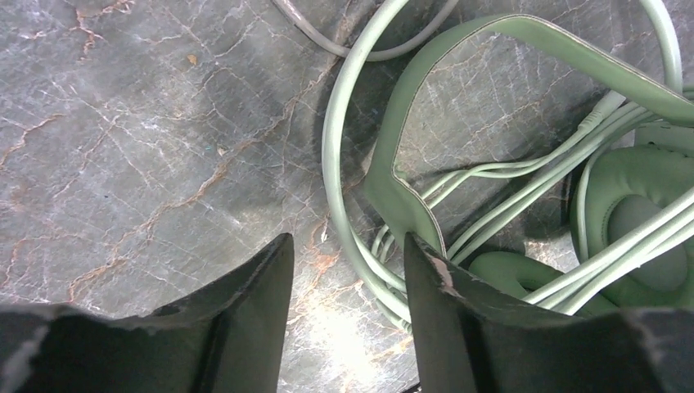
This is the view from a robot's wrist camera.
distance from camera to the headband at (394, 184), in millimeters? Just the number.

133

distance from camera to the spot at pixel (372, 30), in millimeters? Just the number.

118

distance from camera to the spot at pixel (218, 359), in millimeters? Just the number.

69

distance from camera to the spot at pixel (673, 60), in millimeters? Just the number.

157

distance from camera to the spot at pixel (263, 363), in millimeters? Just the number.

102

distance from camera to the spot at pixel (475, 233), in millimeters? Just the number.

204

